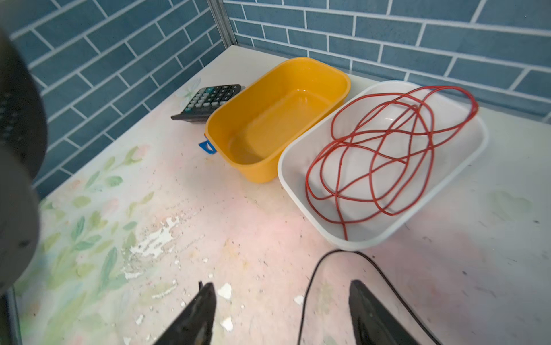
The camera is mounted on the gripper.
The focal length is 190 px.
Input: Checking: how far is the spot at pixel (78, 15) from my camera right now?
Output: Approximately 407 millimetres
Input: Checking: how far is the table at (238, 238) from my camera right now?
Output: Approximately 296 millimetres
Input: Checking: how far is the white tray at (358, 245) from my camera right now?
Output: Approximately 195 millimetres
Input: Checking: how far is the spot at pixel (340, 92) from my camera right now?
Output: Approximately 345 millimetres
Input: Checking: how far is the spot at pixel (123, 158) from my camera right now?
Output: Approximately 454 millimetres
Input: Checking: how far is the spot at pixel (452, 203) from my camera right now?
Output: Approximately 258 millimetres
